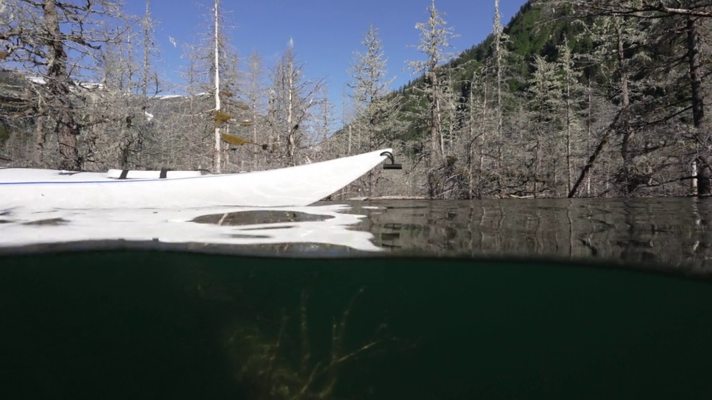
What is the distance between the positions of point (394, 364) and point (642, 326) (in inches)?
152

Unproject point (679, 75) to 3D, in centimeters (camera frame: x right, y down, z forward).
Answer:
(1032, -398, 1241)

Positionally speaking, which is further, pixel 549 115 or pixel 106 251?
pixel 549 115

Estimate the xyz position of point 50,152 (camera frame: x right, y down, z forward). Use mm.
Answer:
(-11613, -1819, 16116)

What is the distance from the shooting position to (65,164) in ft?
41.2

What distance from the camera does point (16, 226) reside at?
555cm

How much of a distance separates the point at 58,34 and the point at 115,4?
129 inches

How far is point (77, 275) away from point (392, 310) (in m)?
4.81

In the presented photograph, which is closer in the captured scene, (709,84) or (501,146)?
(709,84)

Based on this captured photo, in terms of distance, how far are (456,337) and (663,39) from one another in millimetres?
9078

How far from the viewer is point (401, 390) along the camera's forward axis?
5.43m

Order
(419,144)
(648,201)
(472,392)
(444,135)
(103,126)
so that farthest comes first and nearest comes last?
1. (444,135)
2. (419,144)
3. (103,126)
4. (648,201)
5. (472,392)

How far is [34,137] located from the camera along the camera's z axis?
14.0 meters

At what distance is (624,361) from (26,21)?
1254 cm

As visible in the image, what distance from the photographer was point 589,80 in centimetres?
2158

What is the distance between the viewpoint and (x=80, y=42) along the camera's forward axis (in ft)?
33.2

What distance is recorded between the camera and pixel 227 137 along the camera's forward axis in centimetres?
2039

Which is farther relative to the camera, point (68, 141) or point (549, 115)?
point (549, 115)

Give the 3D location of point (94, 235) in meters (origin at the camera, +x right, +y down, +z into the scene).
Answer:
(-3.34, 0.45, 5.42)

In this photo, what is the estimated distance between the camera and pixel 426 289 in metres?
6.40

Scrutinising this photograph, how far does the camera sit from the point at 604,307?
617 cm

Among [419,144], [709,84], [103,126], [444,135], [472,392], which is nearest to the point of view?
[472,392]

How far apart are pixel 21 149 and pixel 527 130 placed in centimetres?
2878
